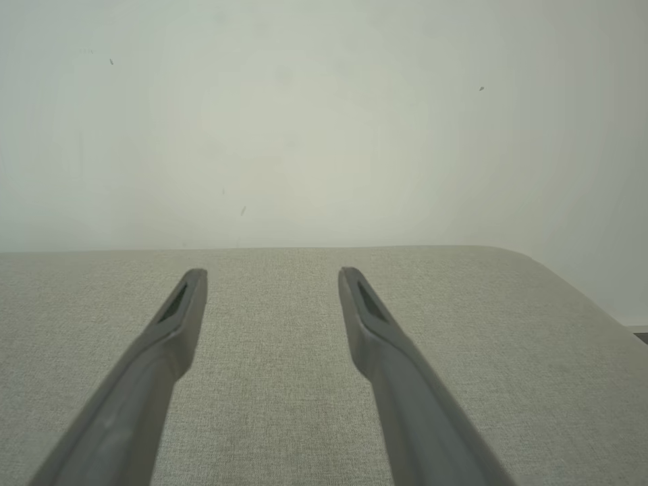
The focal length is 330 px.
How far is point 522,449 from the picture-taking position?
0.22m

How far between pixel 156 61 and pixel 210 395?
469 mm

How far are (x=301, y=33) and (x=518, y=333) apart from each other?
45.5cm

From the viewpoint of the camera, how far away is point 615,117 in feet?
1.83

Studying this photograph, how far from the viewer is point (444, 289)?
1.209ft

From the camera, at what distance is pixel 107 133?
484 millimetres

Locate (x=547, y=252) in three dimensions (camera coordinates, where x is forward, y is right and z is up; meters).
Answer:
(0.659, 0.411, -0.017)

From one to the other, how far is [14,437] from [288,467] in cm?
17.7

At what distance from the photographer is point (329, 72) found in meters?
0.49

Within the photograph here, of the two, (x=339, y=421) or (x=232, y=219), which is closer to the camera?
(x=339, y=421)

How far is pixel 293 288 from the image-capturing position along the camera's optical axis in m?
0.35

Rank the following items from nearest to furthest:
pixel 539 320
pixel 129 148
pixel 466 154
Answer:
pixel 539 320 < pixel 129 148 < pixel 466 154

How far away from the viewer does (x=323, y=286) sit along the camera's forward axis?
1.158 ft

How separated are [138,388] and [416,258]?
403 mm

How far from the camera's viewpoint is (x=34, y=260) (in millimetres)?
377

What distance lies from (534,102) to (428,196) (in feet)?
0.68

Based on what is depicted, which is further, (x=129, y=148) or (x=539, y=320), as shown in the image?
(x=129, y=148)

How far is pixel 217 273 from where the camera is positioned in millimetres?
367

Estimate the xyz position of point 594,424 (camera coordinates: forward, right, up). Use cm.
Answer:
(24.0, 18.4, -12.4)

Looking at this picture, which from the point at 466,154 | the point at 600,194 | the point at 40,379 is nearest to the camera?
the point at 40,379

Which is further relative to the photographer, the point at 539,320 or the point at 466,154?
the point at 466,154

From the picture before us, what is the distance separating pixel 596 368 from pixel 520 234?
391 mm

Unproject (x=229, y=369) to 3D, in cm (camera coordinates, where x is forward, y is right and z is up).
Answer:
(24.5, -7.2, -9.6)
